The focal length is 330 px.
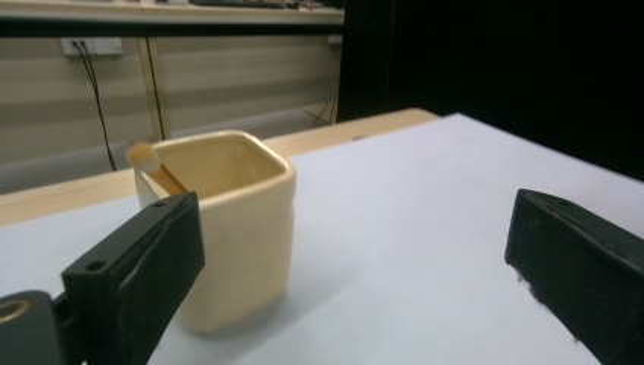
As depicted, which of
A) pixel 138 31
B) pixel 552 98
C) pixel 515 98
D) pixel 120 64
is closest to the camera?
pixel 138 31

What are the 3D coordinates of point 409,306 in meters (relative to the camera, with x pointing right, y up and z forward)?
(0.069, -0.099, 0.262)

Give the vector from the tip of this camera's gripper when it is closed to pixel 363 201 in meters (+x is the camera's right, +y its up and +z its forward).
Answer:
(0.038, -0.015, 0.268)

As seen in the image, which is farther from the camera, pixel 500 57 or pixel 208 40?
pixel 208 40

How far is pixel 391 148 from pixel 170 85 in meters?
1.164

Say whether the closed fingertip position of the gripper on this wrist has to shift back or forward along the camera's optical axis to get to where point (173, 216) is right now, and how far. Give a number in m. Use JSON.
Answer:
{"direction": "back", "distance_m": 0.038}

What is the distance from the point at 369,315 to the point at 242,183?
143mm

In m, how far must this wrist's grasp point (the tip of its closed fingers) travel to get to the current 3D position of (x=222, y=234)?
0.096

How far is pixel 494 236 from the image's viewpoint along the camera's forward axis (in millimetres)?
350

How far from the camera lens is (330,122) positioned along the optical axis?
222.1 centimetres

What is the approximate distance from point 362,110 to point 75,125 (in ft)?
3.830

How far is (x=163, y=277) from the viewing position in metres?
0.071

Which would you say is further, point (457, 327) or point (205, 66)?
point (205, 66)

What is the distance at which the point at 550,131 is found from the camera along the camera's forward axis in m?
1.034

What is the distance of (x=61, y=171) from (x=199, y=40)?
0.766 metres

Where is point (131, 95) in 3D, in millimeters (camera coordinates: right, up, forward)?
(-734, 335, 1257)

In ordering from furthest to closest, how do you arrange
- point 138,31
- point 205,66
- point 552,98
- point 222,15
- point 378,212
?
point 205,66
point 222,15
point 552,98
point 138,31
point 378,212

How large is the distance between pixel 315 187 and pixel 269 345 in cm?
20.4

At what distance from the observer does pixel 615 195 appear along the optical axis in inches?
17.67

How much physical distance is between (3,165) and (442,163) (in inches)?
54.21

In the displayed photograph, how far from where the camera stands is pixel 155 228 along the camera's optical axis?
0.069 meters

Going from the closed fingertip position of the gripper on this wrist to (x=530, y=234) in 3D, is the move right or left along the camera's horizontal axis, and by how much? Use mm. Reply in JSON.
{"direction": "right", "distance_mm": 39}

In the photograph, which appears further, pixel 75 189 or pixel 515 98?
pixel 515 98

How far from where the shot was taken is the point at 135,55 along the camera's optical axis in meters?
1.211

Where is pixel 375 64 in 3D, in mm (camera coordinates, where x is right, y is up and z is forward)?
(239, 529, 1479)

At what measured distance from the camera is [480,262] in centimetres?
31.3

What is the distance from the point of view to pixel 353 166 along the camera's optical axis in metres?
0.450
